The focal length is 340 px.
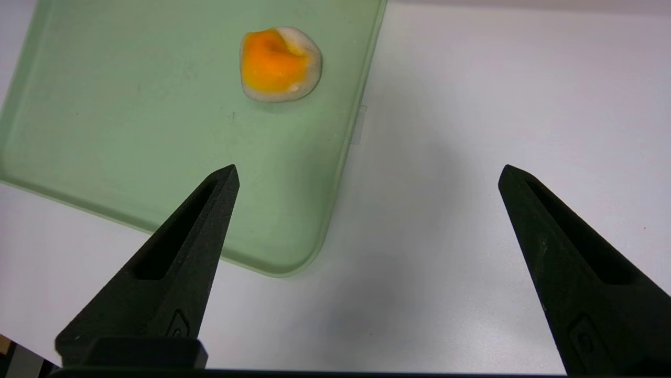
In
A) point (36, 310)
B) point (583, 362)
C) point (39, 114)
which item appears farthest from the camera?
point (39, 114)

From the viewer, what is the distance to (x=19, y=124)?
1.189 ft

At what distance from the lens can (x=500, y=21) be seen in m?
0.24

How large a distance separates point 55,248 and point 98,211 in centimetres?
6.1

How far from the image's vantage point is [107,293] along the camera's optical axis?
0.07 meters

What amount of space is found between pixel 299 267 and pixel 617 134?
22.7 centimetres

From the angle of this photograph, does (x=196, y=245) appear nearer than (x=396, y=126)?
Yes

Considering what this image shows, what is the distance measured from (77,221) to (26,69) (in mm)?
190

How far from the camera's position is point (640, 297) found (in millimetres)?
66

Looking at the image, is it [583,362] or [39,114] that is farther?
[39,114]

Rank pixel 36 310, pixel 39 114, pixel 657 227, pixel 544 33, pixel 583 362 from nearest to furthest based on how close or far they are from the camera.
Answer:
pixel 583 362, pixel 657 227, pixel 544 33, pixel 36 310, pixel 39 114

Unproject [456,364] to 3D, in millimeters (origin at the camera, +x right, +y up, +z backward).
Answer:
(75, -110, -215)

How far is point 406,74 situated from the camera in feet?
0.83

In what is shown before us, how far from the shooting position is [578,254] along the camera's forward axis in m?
0.08

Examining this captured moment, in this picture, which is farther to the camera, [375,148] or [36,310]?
[36,310]

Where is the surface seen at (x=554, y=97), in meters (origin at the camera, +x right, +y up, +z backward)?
(0.143, 0.061, -0.222)

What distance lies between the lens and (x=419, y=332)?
224 millimetres

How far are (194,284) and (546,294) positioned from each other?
0.09 metres

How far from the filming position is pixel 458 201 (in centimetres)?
23.0

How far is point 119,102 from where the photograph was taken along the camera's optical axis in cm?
32.7

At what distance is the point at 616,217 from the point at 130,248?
14.48 inches

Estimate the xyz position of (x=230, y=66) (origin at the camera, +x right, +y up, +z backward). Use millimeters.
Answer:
(-94, 109, -296)

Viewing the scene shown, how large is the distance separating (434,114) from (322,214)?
4.27 inches
